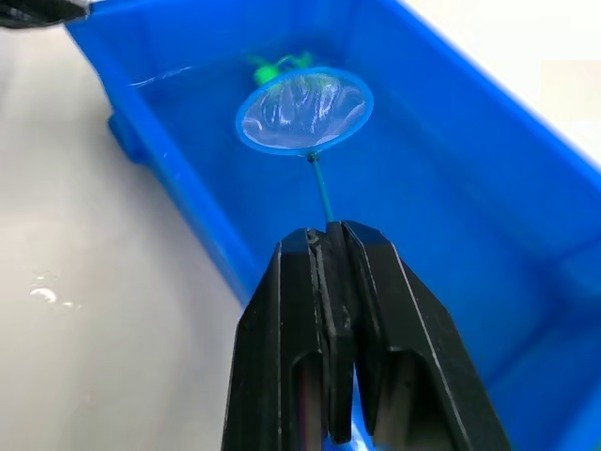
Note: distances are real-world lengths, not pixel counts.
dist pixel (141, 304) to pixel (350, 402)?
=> They're about 15.8 cm apart.
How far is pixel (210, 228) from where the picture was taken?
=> About 14.8 cm from the camera.
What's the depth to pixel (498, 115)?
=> The depth is 20.9 cm.
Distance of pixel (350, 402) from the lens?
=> Approximately 6.4 cm.
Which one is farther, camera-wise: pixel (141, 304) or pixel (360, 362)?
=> Pixel (141, 304), by depth.
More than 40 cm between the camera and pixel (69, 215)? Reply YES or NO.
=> NO.
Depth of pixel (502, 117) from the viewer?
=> Estimated at 20.8 cm.
